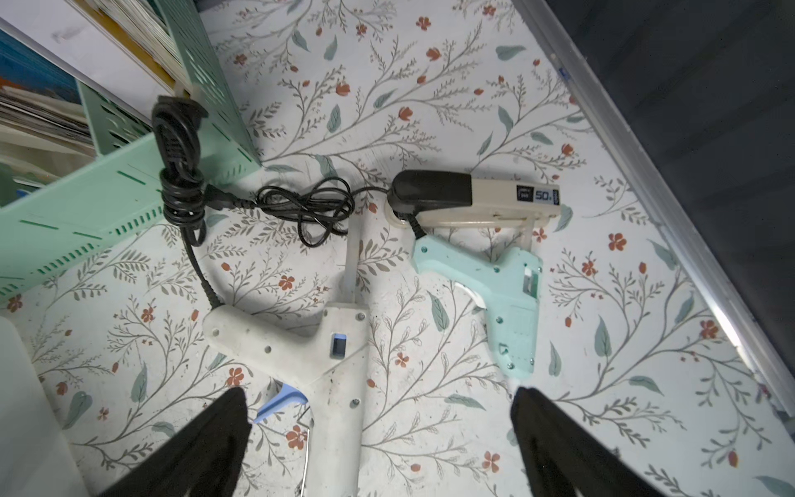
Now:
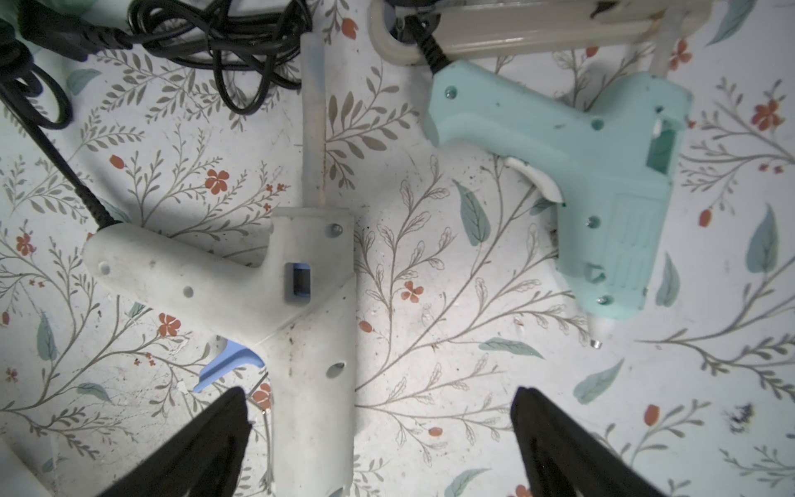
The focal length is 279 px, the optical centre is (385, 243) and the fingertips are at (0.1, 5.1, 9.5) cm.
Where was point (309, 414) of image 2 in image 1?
[337, 432]
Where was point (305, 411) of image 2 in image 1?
[335, 429]
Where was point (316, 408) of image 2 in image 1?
[341, 427]
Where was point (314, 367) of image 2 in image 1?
[343, 399]
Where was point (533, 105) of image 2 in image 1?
[465, 258]
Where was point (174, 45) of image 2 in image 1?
[279, 210]
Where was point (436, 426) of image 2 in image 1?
[416, 463]
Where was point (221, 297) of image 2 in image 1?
[288, 353]
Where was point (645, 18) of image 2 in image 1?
[519, 219]
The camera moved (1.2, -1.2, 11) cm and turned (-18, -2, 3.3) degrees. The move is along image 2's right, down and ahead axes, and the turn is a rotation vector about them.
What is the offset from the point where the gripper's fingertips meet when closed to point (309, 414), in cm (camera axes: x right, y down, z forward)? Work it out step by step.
Match in image 1: (337, 432)
Lens distortion: small
With the camera's turn undone = (337, 432) rotated by (18, 2, -3.3) degrees = (360, 325)
Parallax in y = 325 − 414 = -89 px
Pixels from centre = 325 − 243 = 82 px
Depth = (focal length × move down − pixels from centre × move ahead) ÷ parallax = (279 × (-1.2) − 82 × 11) ÷ (-89) = (-334.8 − 902) ÷ (-89) = -1236.8 ÷ (-89) = 13.9 cm
Right of the camera ≈ -3.8 cm
Down from the camera ≈ 7.9 cm
Offset = (right, down, depth) − fingertips = (-3.8, 7.9, 13.9) − (0.1, 5.1, 9.5) = (-3.9, 2.8, 4.4) cm
Between the fingers? no
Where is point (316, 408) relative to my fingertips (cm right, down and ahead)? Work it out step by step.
Match in image 1: (341, 427)
Lens distortion: small, but non-square pixels can throw off triangulation
Depth by eye ≈ 13.0 cm
Right of the camera ≈ -3.2 cm
Down from the camera ≈ 7.2 cm
Offset = (right, down, depth) − fingertips = (-3.2, 7.2, 13.0) − (0.1, 5.1, 9.5) = (-3.3, 2.1, 3.5) cm
Between the fingers? no
